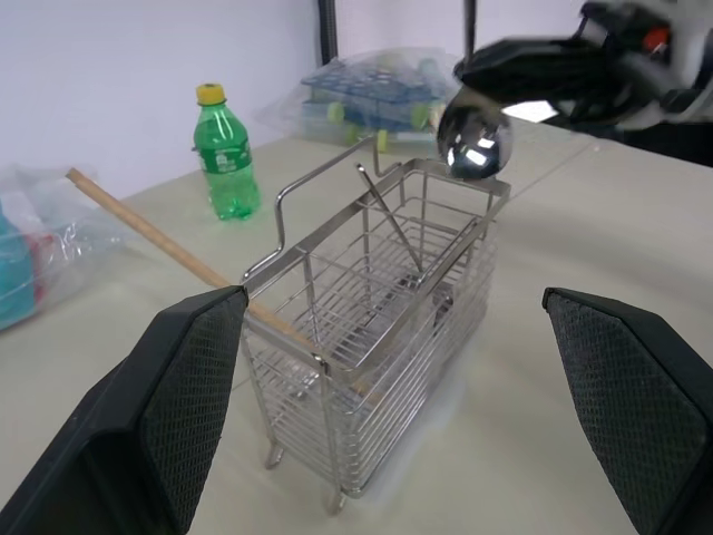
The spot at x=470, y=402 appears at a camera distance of 0.32 m.
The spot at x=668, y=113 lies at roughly 0.23 m from the camera.
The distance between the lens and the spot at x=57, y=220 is 0.47 m.
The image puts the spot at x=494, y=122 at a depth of 0.23 m.
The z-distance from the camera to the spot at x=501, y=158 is 0.23 m.
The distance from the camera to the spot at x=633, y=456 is 0.07 m.
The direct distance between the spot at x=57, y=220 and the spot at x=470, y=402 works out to 0.46 m.
